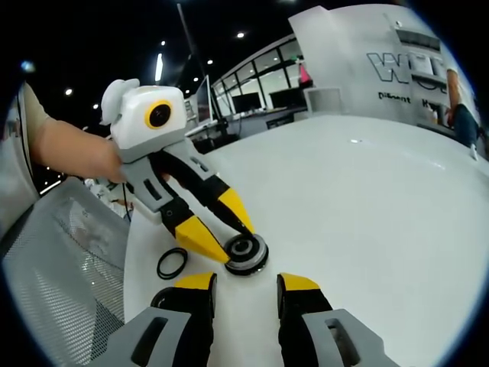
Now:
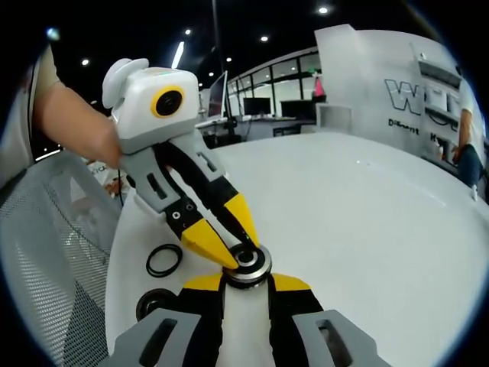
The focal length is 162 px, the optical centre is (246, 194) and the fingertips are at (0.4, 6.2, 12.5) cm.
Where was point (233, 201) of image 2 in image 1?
[226, 195]
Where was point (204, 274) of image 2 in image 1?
[198, 272]
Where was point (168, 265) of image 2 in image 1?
[176, 267]
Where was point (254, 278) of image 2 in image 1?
[249, 265]
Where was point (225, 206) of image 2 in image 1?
[220, 200]
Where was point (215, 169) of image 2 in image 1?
[207, 170]
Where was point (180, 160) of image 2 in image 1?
[175, 166]
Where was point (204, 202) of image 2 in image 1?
[201, 201]
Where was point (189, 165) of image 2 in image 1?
[184, 169]
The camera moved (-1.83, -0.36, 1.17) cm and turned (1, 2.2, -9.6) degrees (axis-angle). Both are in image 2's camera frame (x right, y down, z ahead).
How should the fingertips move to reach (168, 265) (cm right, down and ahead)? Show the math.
Match in image 1: (176, 267)
Lens distortion: too large to triangulate
Estimated depth ≈ 14.5 cm
Right of the camera ≈ -8.3 cm
Down from the camera ≈ 7.6 cm
From the fingertips = (right, down, depth) − fingertips = (-8.3, 7.6, 14.5) − (0.4, 6.2, 12.5) = (-8.7, 1.4, 2.0) cm
Is that point where the fingertips would close? no
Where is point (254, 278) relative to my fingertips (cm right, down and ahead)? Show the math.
Match in image 1: (249, 265)
Lens distortion: small
Corrected for the turn = (249, 265) rotated by (-1, -2.2, 9.6) degrees = (231, 267)
Disparity in x = 231 − 254 = -23 px
Pixels from centre = 231 − 246 = -15 px
Depth = (focal length × move right − pixels from centre × move ahead) ÷ disparity = (162 × (-1.83) − (-15) × 1.17) ÷ (-23) = (-296.46 − (-17.55)) ÷ (-23) = -278.91 ÷ (-23) = 12.1 cm
Right of the camera ≈ 0.6 cm
Down from the camera ≈ 7.0 cm
From the fingertips = (right, down, depth) − fingertips = (0.6, 7.0, 12.1) − (0.4, 6.2, 12.5) = (0.2, 0.8, -0.4) cm
Is that point where the fingertips would close? yes
